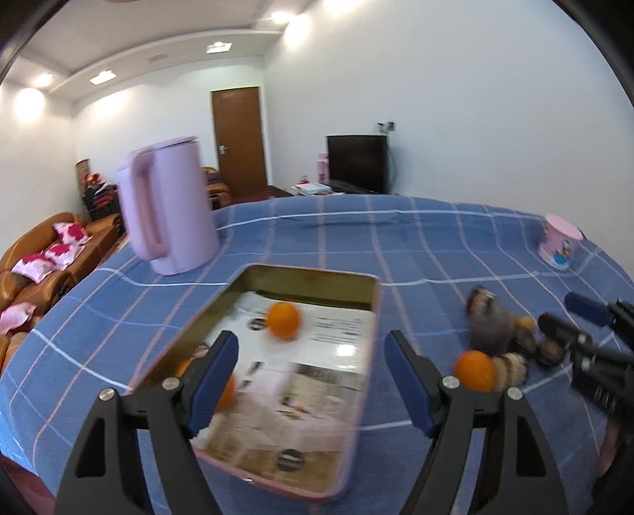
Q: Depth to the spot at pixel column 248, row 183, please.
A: Along the camera's viewing axis, the spot at pixel column 248, row 183 is 160.7 inches out.
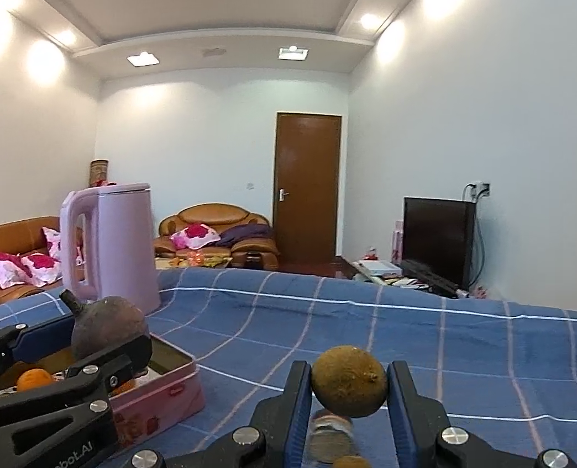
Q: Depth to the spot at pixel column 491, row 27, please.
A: Along the camera's viewing axis, the spot at pixel column 491, row 27 is 53.4 inches out.
